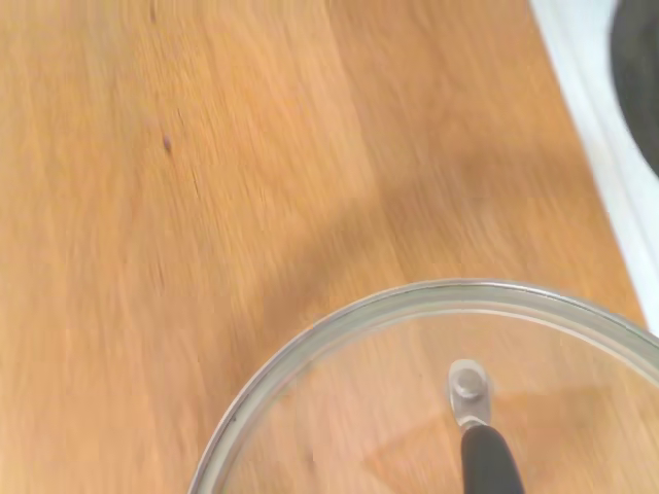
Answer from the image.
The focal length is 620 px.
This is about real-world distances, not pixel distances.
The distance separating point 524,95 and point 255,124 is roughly 13.2 cm.
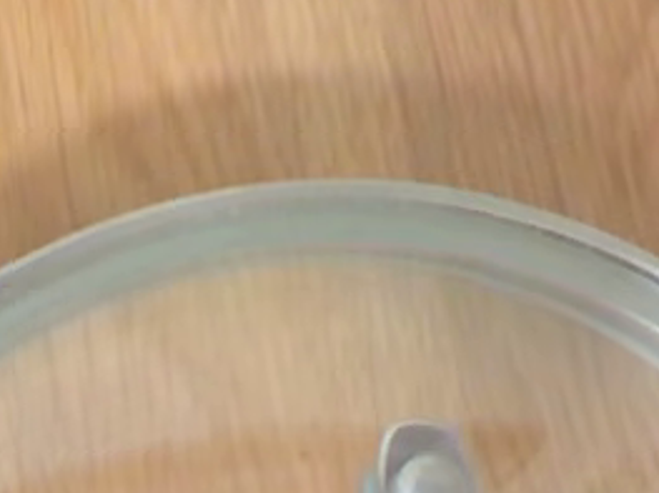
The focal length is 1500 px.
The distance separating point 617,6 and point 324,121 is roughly 5.1 cm.
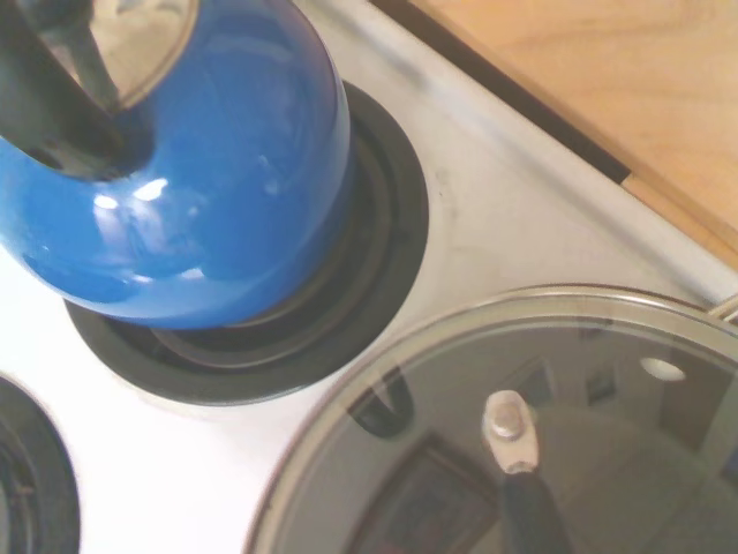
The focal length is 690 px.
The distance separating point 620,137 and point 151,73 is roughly 24.2 cm.
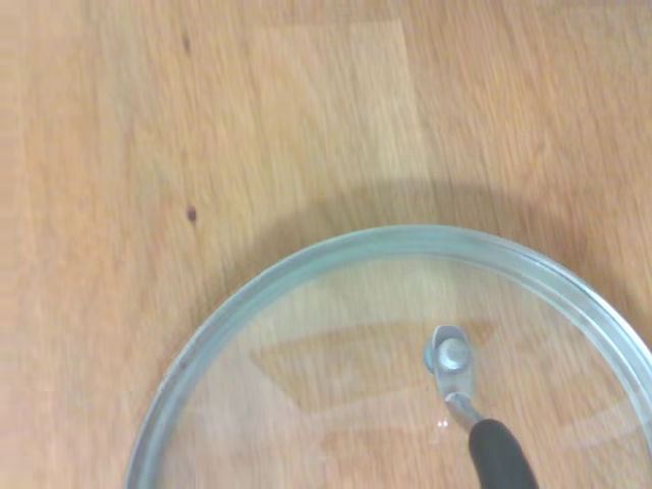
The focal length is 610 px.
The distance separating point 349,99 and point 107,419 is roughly 13.2 cm.
